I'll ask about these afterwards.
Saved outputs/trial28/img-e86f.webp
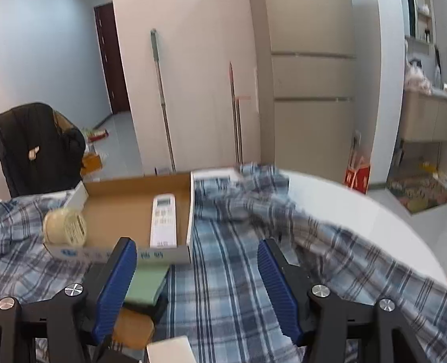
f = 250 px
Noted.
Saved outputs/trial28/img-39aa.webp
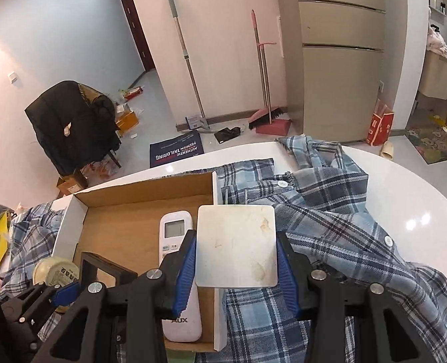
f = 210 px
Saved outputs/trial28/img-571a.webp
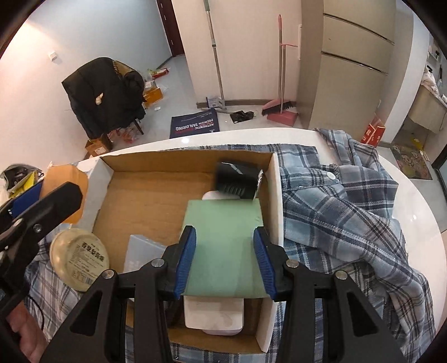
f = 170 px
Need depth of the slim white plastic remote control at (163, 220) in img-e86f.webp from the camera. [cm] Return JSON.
{"result_cm": 38.3}

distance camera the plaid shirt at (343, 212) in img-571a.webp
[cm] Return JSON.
{"result_cm": 13.7}

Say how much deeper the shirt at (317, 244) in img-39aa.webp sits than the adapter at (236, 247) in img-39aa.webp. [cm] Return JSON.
{"result_cm": 4.7}

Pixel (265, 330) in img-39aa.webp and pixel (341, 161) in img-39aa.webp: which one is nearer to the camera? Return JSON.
{"result": "pixel (265, 330) in img-39aa.webp"}

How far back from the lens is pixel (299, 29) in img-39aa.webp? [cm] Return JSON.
{"result_cm": 75.7}

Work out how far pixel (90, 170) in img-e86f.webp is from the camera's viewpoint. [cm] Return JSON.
{"result_cm": 216.4}

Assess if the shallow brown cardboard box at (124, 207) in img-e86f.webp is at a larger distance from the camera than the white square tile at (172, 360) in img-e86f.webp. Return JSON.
{"result": true}

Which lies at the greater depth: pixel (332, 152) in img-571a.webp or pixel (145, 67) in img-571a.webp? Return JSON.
{"result": "pixel (145, 67) in img-571a.webp"}

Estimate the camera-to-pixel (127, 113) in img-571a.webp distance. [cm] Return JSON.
{"result_cm": 110.4}

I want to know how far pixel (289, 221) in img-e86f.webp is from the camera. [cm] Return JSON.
{"result_cm": 33.8}

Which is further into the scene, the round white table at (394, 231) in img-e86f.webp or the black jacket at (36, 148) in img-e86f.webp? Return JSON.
{"result": "black jacket"}

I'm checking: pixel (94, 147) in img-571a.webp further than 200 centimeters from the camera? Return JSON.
{"result": false}

